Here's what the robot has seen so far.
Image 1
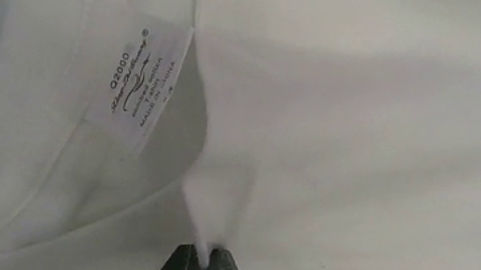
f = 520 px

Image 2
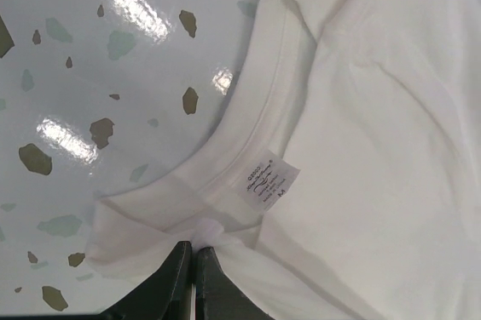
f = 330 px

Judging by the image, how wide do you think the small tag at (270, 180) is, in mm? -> 32
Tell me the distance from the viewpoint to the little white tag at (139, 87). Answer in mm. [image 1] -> 134
